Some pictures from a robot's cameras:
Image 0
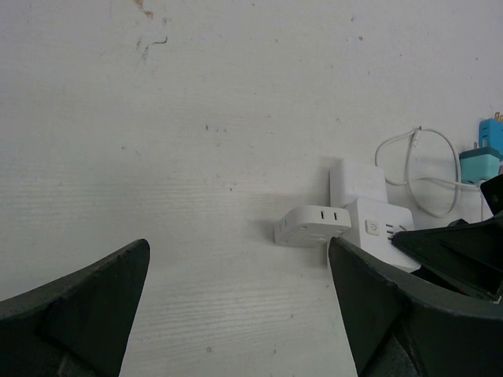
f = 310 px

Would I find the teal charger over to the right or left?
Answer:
Right
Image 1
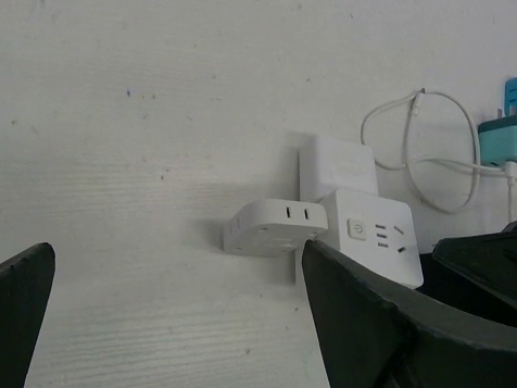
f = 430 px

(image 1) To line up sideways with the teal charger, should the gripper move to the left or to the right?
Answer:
Right
